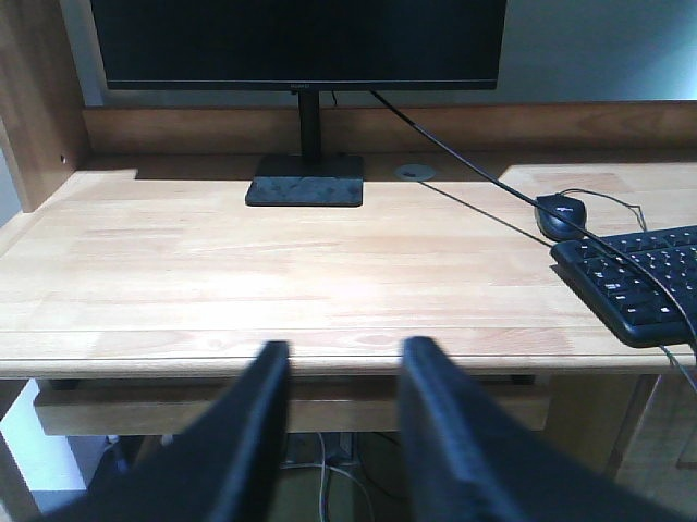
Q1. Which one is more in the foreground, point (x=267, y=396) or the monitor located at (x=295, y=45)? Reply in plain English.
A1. Point (x=267, y=396) is the nearer one.

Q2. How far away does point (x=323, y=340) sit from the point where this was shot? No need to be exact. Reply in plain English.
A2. About 0.54 metres.

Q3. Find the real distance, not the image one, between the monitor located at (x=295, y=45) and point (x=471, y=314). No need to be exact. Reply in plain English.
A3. Roughly 0.43 metres.

